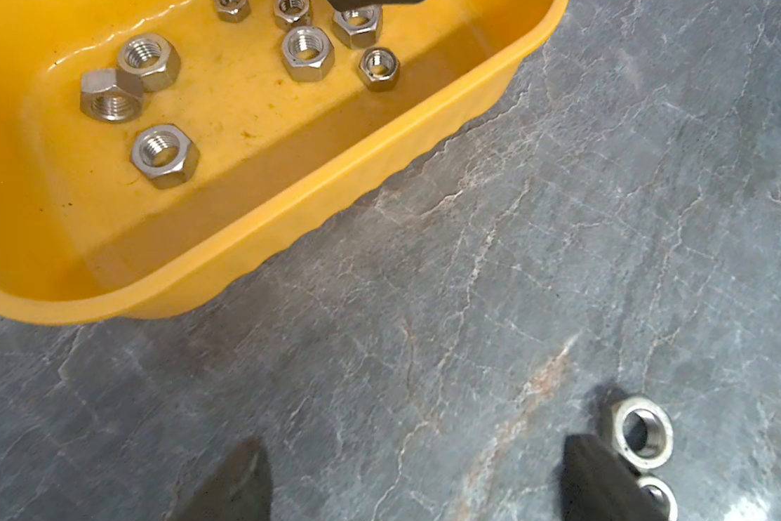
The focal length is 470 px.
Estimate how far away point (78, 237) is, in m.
0.204
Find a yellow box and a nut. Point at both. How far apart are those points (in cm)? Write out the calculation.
Yellow box: pixel (14, 3), depth ≈ 20.4 cm
Nut: pixel (163, 155), depth ≈ 21.7 cm
Offset in the image plane ≈ 8.4 cm
Depth offset = 21.7 − 20.4 = 1.3 cm
Distance = √(offset in the image plane² + depth offset²) = √(8.4² + 1.3²) = 8.5 cm
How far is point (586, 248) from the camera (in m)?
0.222
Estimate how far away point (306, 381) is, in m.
0.192
